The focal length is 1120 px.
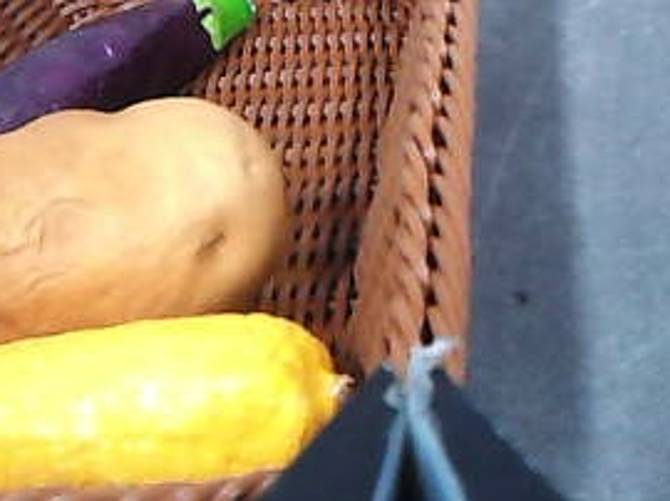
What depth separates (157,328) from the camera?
0.236 m

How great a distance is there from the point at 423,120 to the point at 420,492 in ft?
0.504

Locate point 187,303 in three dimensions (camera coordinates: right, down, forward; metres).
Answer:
(-0.032, 0.012, 0.250)

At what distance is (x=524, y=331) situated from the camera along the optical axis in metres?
0.284

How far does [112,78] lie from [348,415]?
0.783 feet

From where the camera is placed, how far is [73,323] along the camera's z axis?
247mm

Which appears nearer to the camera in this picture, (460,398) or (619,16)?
(460,398)

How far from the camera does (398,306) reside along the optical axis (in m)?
0.209

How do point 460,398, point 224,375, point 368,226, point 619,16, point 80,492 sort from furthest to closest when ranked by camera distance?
point 619,16
point 368,226
point 224,375
point 80,492
point 460,398

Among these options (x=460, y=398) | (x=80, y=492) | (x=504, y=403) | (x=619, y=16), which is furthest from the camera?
(x=619, y=16)

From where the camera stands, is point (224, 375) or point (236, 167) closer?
point (224, 375)

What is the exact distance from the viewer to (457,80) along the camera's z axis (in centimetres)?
26.3

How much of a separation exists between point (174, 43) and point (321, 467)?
27.3cm

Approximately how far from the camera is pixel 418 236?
0.221 m

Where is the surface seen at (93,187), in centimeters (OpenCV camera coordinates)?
(-5.2, -1.4, 24.8)

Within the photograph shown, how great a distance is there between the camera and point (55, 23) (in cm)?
41.7

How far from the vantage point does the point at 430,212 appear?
8.97 inches

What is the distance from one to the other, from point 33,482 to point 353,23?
21.9 cm

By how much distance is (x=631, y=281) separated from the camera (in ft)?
0.948

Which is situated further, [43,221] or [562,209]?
[562,209]

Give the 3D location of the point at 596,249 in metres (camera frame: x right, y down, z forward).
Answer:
(0.071, 0.000, 0.300)

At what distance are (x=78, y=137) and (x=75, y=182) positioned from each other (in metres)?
0.014

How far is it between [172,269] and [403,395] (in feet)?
0.451
